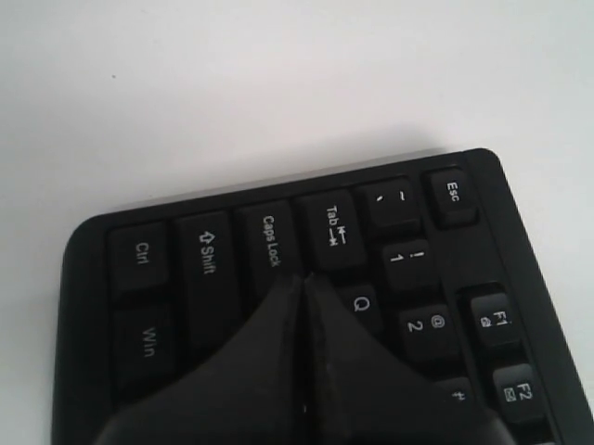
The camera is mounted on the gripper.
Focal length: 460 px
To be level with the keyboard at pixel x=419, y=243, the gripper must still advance 0.8 inches.
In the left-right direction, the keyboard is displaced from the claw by 1.4 inches right.
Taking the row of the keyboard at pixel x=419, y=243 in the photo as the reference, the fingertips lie below it.
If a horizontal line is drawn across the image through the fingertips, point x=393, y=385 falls below it.
